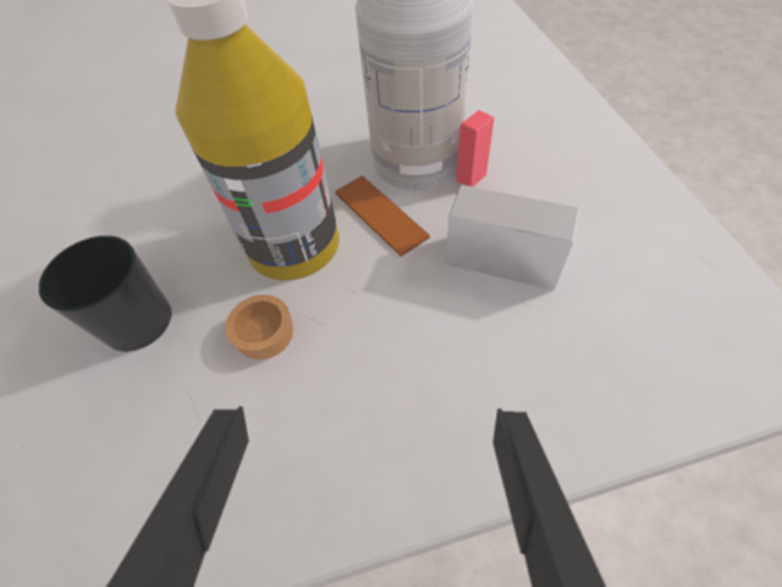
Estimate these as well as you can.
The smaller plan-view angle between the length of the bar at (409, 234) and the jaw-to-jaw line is 52°.
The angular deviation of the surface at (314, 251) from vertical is 0°.
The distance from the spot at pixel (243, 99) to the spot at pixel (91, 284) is 16.0 centimeters.
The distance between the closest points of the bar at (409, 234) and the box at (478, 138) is 5.1 centimeters.
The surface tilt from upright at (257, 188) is 0°.
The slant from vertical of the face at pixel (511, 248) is 0°.
